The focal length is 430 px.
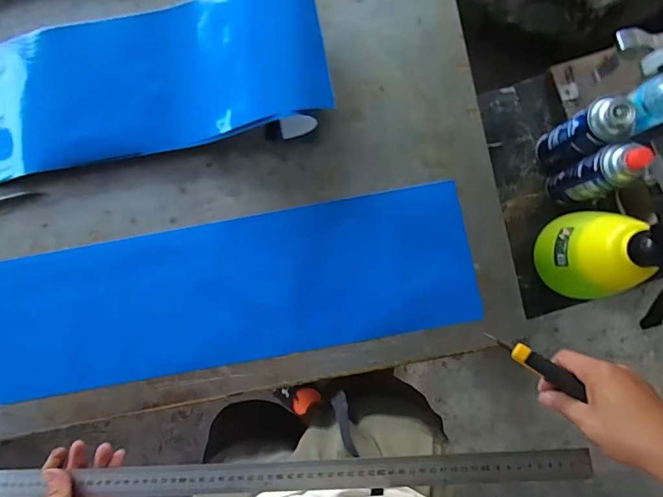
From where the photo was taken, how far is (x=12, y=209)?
0.60 m

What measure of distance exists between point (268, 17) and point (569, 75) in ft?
1.77

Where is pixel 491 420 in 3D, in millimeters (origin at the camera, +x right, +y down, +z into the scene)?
(494, 533, 1319)

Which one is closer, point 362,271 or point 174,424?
point 362,271

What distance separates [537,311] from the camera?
746 millimetres

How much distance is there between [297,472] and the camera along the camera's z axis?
418mm

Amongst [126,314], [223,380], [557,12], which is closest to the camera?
[223,380]

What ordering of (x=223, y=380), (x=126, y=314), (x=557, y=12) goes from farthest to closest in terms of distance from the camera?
(x=557, y=12) > (x=126, y=314) > (x=223, y=380)

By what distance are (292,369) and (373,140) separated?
13.38 inches

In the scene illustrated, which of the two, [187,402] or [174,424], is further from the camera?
[174,424]

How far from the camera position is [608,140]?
2.063 feet

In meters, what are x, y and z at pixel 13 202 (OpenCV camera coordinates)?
(-0.449, -0.064, 0.594)

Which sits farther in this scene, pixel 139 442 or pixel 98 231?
pixel 139 442

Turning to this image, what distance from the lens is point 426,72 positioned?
0.61 m

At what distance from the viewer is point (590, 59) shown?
0.78 meters

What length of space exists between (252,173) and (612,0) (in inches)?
48.40

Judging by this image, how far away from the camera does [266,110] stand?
59.7cm

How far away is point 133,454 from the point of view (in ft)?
4.25

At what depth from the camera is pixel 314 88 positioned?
0.58 metres

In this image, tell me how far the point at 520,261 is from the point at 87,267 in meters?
0.70

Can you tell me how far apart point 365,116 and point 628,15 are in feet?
3.99

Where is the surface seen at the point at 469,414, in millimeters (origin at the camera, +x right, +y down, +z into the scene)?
(429, 518, 1326)

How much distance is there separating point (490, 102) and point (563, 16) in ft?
2.43
